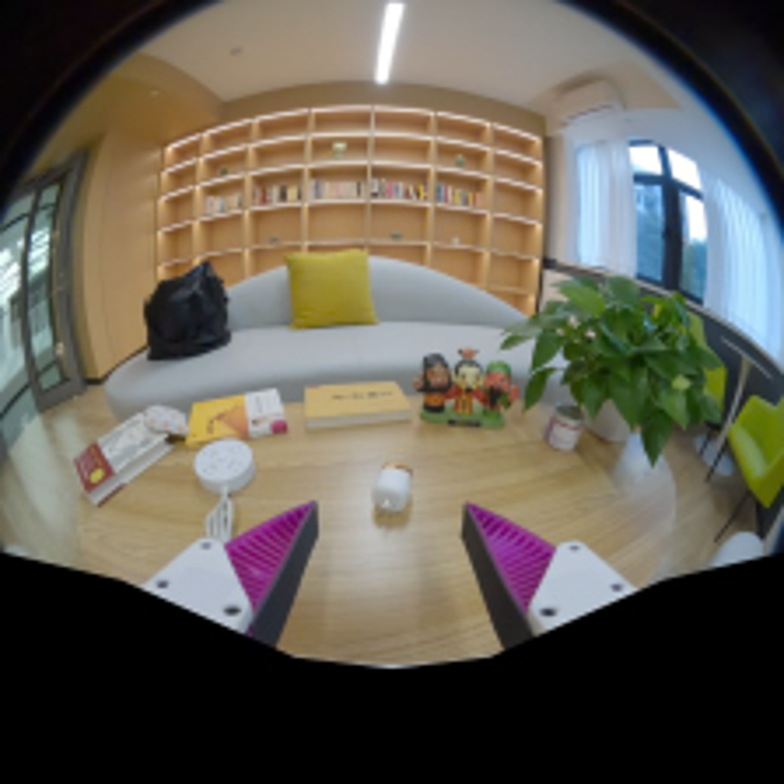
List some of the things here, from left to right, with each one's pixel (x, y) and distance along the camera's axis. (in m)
- black bag: [183, 316], 0.888 m
- white round power strip: [229, 467], 0.391 m
- yellow book: [246, 414], 0.540 m
- yellow pillow: [327, 288], 1.294 m
- yellow book: [355, 404], 0.582 m
- white bottle: [393, 484], 0.359 m
- gray sofa: [421, 309], 1.466 m
- colorful cartoon figurine: [435, 379], 0.557 m
- colorful cartoon figurine: [467, 379], 0.554 m
- colorful cartoon figurine: [498, 383], 0.548 m

